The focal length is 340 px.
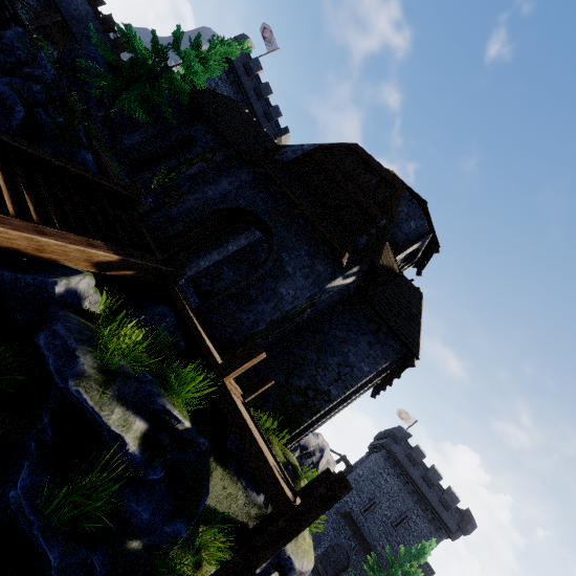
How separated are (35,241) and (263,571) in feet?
31.6

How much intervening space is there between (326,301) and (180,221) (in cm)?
619

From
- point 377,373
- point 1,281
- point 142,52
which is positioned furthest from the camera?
point 142,52

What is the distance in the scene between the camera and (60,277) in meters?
5.48

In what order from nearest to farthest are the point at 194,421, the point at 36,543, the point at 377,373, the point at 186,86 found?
1. the point at 36,543
2. the point at 194,421
3. the point at 377,373
4. the point at 186,86

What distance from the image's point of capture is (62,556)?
169 inches

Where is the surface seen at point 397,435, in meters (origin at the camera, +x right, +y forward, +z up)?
(12.97, 40.49, -17.31)

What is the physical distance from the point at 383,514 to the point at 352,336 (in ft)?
113

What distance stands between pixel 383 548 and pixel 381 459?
27.2 feet

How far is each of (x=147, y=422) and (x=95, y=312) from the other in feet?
7.17

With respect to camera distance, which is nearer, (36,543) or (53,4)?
(36,543)

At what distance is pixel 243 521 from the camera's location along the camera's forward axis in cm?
859

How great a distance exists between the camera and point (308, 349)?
13093 mm

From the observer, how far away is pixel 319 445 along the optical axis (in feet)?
60.1

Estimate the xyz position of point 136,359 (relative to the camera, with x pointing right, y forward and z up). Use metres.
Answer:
(-2.44, 5.45, -1.15)

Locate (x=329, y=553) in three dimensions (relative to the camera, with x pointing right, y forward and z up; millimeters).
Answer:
(5131, 42904, -32773)

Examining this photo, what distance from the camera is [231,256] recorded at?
21505 millimetres

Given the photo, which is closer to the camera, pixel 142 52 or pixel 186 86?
pixel 142 52

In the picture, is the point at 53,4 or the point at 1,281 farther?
the point at 53,4

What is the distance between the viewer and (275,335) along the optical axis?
12.1m

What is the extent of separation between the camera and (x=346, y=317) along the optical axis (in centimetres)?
1361

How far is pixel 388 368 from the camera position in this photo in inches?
522

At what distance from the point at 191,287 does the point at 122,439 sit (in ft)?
52.7
